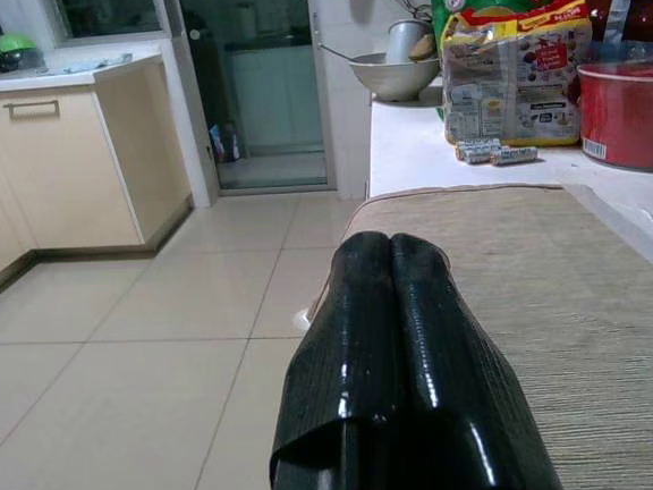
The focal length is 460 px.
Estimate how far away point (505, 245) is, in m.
0.315
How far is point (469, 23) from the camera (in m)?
0.501
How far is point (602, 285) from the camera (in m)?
0.267
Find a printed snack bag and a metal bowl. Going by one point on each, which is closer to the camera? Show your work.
Printed snack bag: pixel (509, 67), depth ≈ 47.3 cm
Metal bowl: pixel (393, 82), depth ≈ 71.3 cm
Depths: 47.3 < 71.3
Closer: printed snack bag
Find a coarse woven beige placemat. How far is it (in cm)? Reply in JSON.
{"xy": [600, 335], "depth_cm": 22.9}
